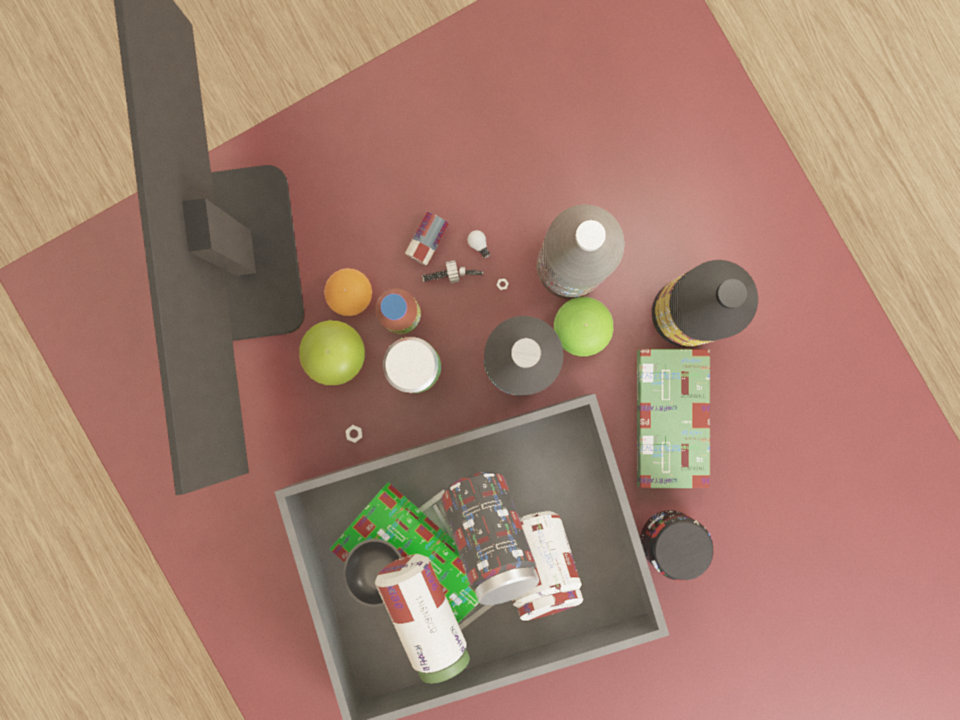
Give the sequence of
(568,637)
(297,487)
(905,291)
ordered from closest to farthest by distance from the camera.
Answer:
(297,487) → (568,637) → (905,291)

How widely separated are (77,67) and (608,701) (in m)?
1.60

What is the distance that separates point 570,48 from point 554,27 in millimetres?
34

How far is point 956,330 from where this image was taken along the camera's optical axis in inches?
96.00

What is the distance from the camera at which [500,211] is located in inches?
65.06

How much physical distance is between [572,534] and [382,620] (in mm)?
267

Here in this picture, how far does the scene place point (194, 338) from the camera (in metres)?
1.35

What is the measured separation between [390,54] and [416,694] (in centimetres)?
81.4

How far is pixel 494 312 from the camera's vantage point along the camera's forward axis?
1649 millimetres

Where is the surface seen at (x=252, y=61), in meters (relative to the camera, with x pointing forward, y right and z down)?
(2.455, -0.438, -0.574)

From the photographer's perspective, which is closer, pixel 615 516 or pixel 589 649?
pixel 589 649

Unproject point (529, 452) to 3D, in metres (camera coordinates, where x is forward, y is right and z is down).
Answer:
(1.640, 0.064, 0.119)

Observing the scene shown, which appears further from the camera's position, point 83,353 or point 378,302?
point 83,353

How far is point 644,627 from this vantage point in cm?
155.5

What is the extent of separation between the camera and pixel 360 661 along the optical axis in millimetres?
1633

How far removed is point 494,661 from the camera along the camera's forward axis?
5.325 ft

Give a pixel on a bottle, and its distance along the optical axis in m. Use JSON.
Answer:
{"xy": [523, 355], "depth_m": 1.336}

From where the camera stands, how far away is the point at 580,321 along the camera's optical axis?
5.183 feet
